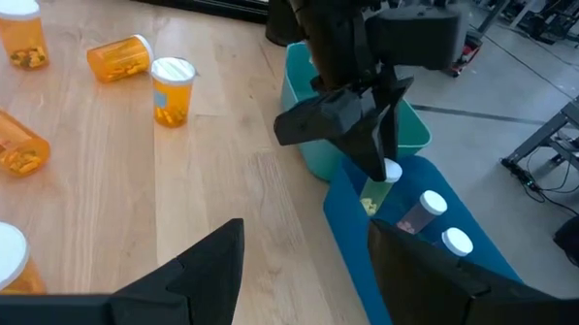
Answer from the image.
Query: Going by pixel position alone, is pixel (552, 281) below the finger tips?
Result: Yes.
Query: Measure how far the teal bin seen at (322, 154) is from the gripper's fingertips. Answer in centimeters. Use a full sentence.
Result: The distance separating the teal bin seen at (322, 154) from the fingertips is 24.3 centimeters.
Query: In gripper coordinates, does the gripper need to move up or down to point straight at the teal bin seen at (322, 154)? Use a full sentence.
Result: In the tool frame, the vertical direction toward the teal bin seen at (322, 154) is down.
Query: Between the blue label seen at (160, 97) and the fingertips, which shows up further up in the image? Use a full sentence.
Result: The blue label seen at (160, 97) is further up in the image.
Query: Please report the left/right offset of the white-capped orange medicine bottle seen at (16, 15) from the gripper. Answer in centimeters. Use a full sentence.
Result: Relative to the jaws, the side-to-side position of the white-capped orange medicine bottle seen at (16, 15) is 27.7 centimeters to the left.
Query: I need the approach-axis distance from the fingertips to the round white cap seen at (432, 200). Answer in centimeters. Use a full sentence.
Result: Projected onto the approach axis, the distance from the fingertips to the round white cap seen at (432, 200) comes to 18.7 centimeters.
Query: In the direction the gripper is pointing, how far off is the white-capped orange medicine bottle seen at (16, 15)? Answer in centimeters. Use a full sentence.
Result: The axial distance from the jaws to the white-capped orange medicine bottle seen at (16, 15) is 26.0 centimeters.
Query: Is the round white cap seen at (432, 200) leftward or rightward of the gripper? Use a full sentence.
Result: To center on the round white cap seen at (432, 200), the arm must translate right.
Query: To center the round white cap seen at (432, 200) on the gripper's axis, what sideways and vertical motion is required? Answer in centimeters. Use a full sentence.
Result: To center the round white cap seen at (432, 200) on the tool axis, the gripper moves 14.6 centimeters to the right and 7.6 centimeters down.
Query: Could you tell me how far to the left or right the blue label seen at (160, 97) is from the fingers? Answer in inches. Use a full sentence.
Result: The arm's lateral step to align the jaws with the blue label seen at (160, 97) is 5.3 inches to the left.
